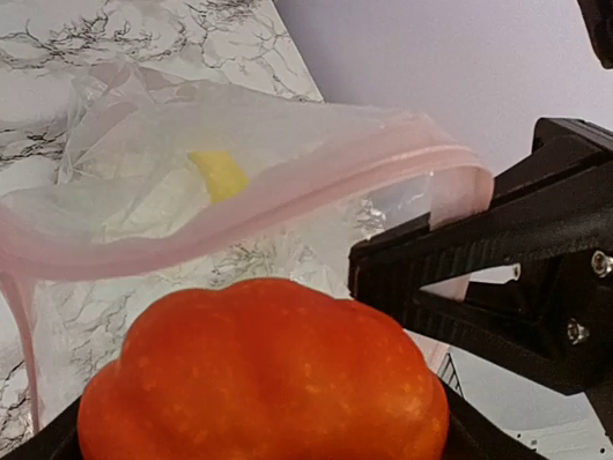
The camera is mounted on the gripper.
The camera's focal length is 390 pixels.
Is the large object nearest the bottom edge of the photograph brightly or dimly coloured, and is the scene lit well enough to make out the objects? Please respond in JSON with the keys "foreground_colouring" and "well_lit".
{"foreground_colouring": "bright", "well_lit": true}

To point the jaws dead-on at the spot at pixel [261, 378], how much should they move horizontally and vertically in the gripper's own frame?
Left by 0.001 m and up by 0.033 m

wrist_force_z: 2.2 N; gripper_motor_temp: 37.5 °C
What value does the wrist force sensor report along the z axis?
2.2 N

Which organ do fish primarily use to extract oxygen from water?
Fish primarily use their gills to extract oxygen from water.

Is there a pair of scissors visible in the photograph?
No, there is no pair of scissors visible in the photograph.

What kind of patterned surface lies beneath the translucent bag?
A white surface with a dark, marble-like veined pattern lies beneath the translucent bag.

